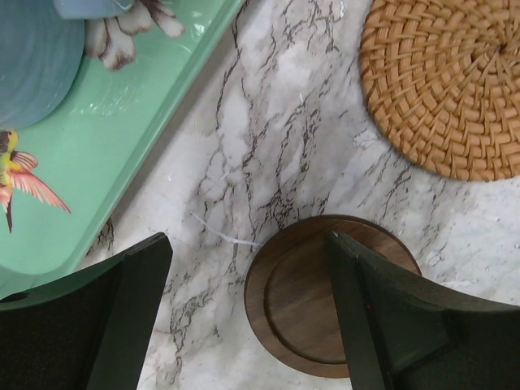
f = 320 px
The woven coaster located at (441,60) - right of the hand or not? Yes or no?
Yes
how far away is the woven coaster located at (441,60) from the camera in this shot
0.132 metres from the camera.
